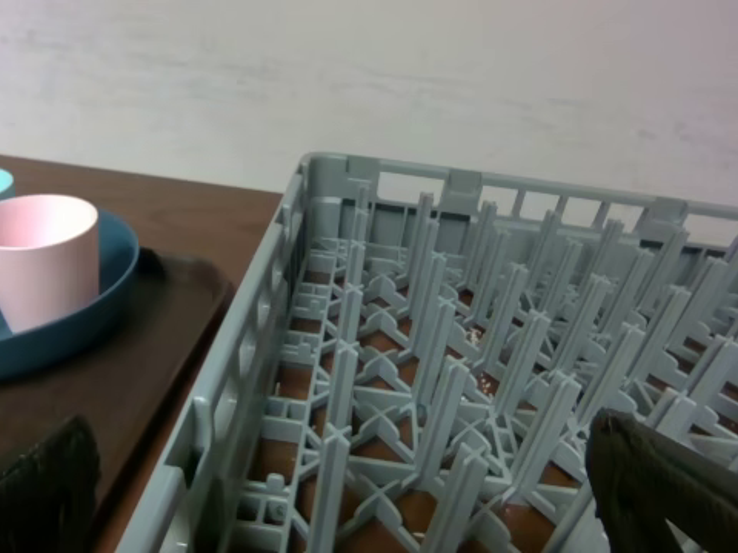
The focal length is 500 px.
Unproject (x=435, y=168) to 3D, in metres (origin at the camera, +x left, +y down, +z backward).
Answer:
(-0.059, -0.097, -0.451)

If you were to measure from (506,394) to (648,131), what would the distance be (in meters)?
0.390

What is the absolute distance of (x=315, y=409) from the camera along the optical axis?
305mm

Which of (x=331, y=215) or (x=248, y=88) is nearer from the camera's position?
(x=331, y=215)

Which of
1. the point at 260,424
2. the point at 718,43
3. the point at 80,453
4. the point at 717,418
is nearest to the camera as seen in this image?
the point at 80,453

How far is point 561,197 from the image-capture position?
17.48 inches

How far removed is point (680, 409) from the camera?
0.243m

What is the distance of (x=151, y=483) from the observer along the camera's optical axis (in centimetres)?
15.3

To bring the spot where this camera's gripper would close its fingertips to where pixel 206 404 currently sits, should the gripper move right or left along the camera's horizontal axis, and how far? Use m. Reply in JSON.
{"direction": "left", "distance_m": 0.054}

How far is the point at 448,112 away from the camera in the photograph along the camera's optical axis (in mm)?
551

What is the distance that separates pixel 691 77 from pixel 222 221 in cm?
50.2

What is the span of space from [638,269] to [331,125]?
0.342 m

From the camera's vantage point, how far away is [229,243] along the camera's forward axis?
1.598 feet

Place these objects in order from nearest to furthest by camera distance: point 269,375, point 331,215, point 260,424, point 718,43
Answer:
point 260,424
point 269,375
point 331,215
point 718,43

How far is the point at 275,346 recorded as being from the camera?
0.327 metres

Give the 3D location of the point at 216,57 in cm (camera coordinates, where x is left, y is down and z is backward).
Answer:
(16.7, -23.9, -53.0)

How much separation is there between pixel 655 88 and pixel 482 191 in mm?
229

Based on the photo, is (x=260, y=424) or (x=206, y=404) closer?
(x=206, y=404)

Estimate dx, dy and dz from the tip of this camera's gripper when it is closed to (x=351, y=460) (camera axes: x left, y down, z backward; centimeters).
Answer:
(0.2, 6.5, -17.5)

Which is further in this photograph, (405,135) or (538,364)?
(405,135)

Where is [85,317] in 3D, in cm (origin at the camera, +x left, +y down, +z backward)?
(17.8, 2.6, -29.8)

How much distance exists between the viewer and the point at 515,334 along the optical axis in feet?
1.233

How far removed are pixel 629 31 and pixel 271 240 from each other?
43.5cm

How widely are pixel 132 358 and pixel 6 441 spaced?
88 millimetres

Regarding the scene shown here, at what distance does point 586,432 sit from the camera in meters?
0.314

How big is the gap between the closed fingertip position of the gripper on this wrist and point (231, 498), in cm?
16.3

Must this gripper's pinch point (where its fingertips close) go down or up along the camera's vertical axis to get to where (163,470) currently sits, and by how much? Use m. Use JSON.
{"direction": "down", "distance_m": 0.029}
